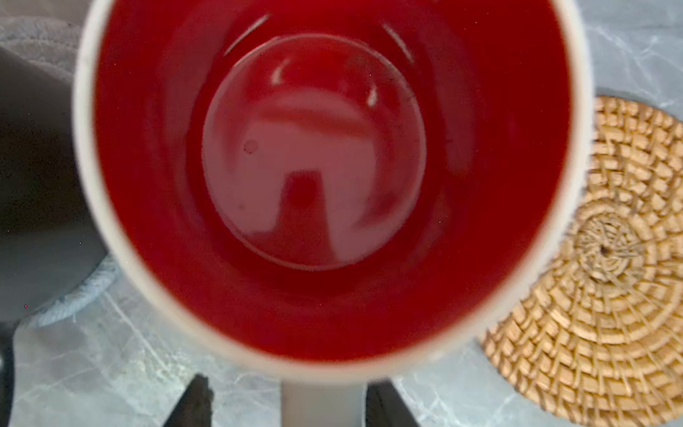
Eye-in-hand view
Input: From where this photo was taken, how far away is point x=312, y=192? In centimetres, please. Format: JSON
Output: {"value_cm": 14.0}
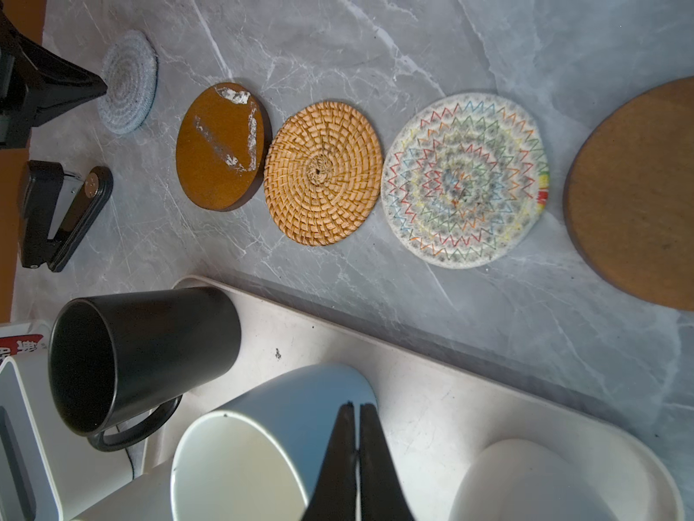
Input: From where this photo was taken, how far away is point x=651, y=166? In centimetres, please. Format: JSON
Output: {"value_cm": 14.0}
